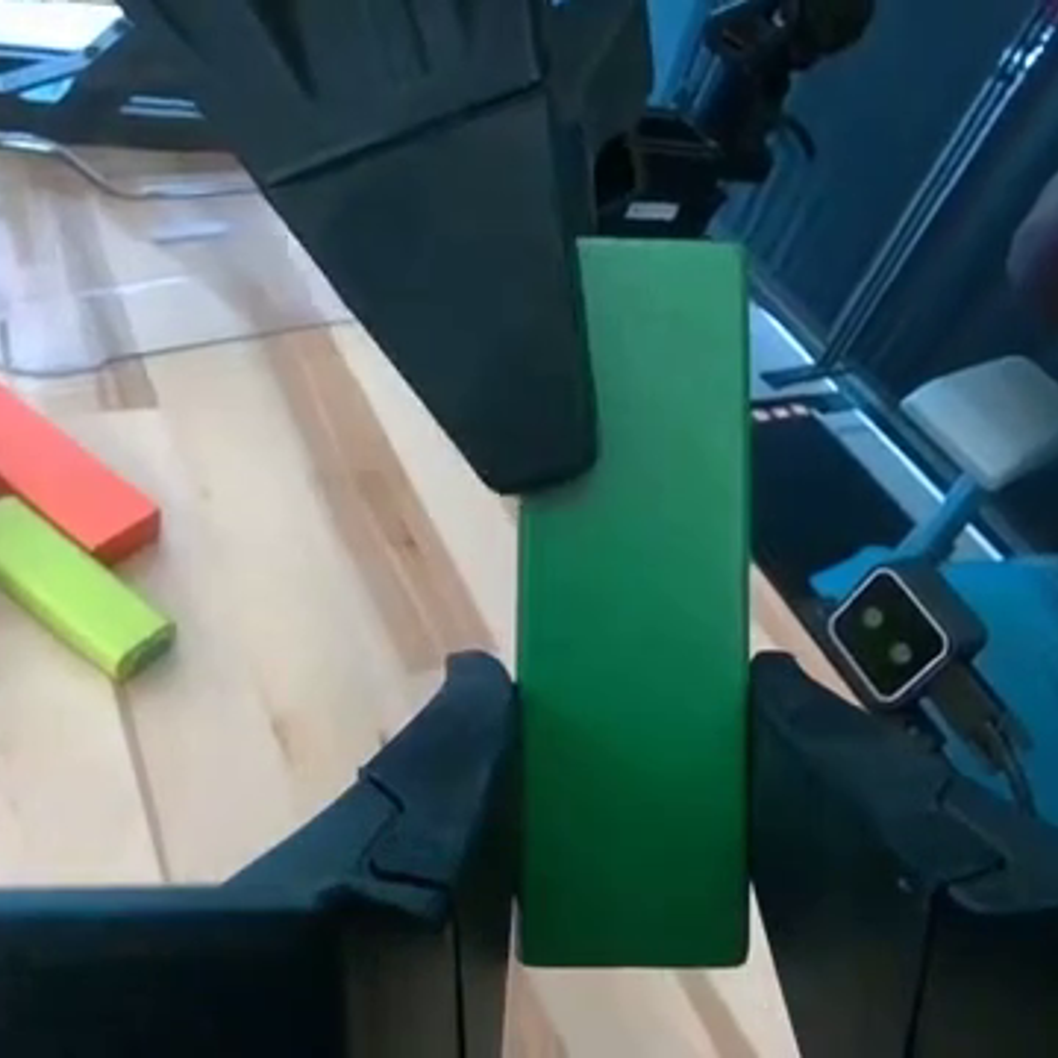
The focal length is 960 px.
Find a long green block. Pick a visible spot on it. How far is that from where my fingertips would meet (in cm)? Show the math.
Where the fingertips would meet: at (620, 704), depth: about 11.0 cm
Long green block: at (633, 589), depth: about 9.6 cm
Forward = object depth - fingertip depth = 9.6 - 11.0 = -1.4 cm
Right of the fingertips: about 0.0 cm
Down from the fingertips: about -1.4 cm
Total distance = sqrt(forward^2 + right^2 + down^2) = sqrt((-1.4)^2 + 0.0^2 + (-1.4)^2) = 2.0 cm
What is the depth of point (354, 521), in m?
0.382
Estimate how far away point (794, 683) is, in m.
0.095
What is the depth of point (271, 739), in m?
0.306
